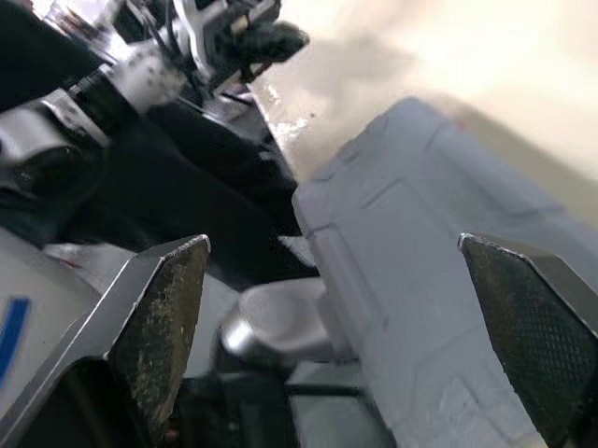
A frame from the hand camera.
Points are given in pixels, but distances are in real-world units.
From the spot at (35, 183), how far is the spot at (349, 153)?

Approx. 264 millimeters.

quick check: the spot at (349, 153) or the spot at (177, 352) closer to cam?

The spot at (177, 352).

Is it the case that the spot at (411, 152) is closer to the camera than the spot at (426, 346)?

No.

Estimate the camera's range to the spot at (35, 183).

Approx. 307 millimeters.

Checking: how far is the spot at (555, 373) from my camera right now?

Approx. 63 millimeters.

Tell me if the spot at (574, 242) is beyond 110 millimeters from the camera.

Yes.

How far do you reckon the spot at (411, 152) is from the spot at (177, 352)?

Approx. 212 millimeters.

